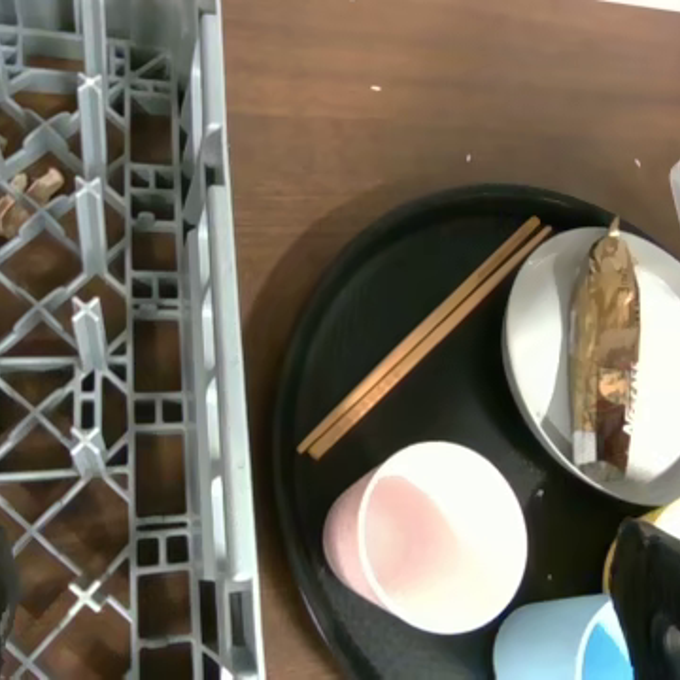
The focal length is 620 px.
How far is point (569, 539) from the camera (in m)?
0.366
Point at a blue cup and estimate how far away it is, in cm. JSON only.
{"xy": [558, 643], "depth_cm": 27.7}
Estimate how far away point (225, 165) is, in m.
0.267
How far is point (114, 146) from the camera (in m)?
0.351
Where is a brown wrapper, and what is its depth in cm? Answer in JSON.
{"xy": [605, 337], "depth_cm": 38.3}
